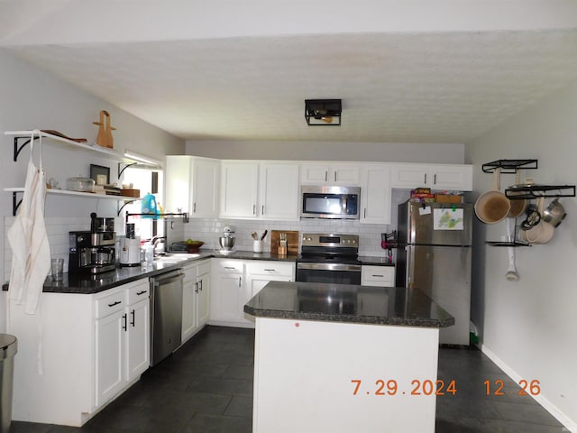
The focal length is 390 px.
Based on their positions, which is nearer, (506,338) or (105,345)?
(105,345)

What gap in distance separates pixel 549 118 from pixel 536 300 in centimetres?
145

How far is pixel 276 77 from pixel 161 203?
104 inches

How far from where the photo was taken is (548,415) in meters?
2.85

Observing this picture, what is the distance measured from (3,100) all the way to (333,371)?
266cm

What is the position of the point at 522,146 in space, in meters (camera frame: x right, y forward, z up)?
(2.10, 3.49, 0.63)

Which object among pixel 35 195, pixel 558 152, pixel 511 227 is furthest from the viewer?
pixel 511 227

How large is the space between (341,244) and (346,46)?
125 inches

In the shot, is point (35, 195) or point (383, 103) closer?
point (35, 195)

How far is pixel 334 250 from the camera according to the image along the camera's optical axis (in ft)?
16.9

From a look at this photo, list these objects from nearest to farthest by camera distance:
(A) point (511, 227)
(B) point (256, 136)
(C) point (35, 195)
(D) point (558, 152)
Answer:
(C) point (35, 195), (D) point (558, 152), (A) point (511, 227), (B) point (256, 136)

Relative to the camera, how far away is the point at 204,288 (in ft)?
14.9

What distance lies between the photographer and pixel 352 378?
2102 millimetres

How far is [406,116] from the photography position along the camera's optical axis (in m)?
3.82

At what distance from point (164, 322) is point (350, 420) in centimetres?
202

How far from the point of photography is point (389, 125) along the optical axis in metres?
4.22

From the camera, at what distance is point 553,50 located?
7.40ft

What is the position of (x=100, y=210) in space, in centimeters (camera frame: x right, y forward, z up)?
(-171, 354, 5)

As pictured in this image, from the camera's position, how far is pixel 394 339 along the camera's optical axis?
206cm

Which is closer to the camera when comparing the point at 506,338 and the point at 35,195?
the point at 35,195

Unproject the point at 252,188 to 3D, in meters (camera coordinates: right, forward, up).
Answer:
(-0.46, 5.03, 0.37)

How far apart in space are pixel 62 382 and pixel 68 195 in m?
1.38

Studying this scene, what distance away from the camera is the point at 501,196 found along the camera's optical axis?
3.39 metres
